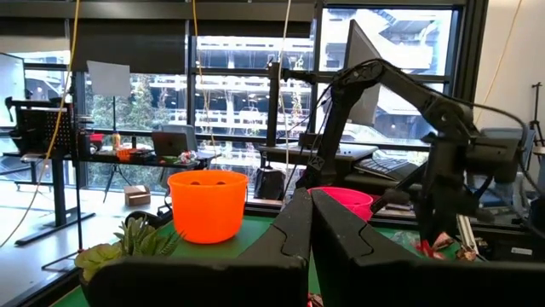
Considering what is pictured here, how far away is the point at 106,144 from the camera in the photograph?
2.54 metres

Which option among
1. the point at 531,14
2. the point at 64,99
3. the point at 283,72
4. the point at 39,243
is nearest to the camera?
the point at 283,72

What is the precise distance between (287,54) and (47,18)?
9.679ft

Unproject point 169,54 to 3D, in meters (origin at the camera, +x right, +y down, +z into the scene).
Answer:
(-1.279, -1.231, 3.311)

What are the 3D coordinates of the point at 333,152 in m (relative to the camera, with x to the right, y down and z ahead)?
(0.155, -0.011, 0.732)

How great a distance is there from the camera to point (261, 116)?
3.42m

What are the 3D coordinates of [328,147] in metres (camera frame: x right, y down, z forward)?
(0.139, -0.024, 0.724)

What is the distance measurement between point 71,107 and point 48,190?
1.79 meters

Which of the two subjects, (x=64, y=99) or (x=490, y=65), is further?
(x=490, y=65)

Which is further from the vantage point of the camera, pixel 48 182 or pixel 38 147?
pixel 48 182

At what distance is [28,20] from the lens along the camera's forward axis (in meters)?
3.34

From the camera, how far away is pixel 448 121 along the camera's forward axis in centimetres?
48.5

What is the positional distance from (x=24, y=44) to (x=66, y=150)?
7.972ft

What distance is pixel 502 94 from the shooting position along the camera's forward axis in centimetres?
295.3

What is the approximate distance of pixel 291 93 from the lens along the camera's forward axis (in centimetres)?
322.4

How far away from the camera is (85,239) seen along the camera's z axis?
242.4cm

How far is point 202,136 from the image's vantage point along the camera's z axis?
3.51m

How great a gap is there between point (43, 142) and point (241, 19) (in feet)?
7.43

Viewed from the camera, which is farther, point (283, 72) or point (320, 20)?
point (320, 20)

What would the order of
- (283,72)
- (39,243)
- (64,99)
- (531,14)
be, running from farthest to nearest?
(531,14) → (39,243) → (64,99) → (283,72)

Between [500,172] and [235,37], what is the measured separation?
331.6cm

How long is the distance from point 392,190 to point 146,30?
139.11 inches

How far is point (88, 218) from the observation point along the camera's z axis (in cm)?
285.6
